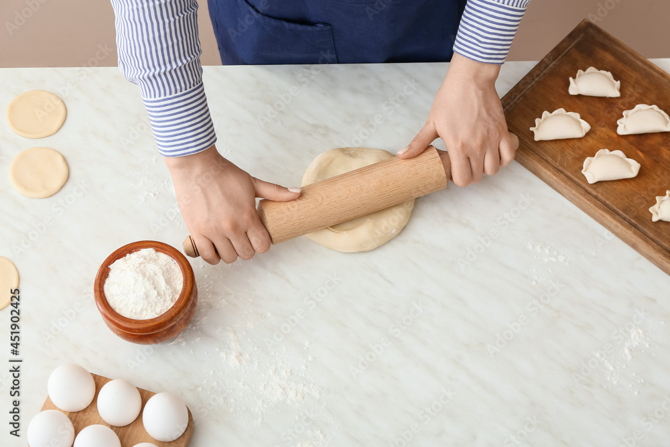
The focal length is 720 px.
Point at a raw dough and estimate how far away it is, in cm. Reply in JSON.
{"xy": [361, 225], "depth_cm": 79.4}
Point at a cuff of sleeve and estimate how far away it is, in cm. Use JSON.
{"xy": [181, 122], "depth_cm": 69.2}
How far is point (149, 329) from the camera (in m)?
0.69
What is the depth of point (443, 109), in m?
0.77
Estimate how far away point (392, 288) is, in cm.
78.2
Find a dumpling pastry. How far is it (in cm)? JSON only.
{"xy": [559, 125], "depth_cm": 81.5}
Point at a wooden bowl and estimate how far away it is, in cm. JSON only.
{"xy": [159, 322], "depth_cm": 68.5}
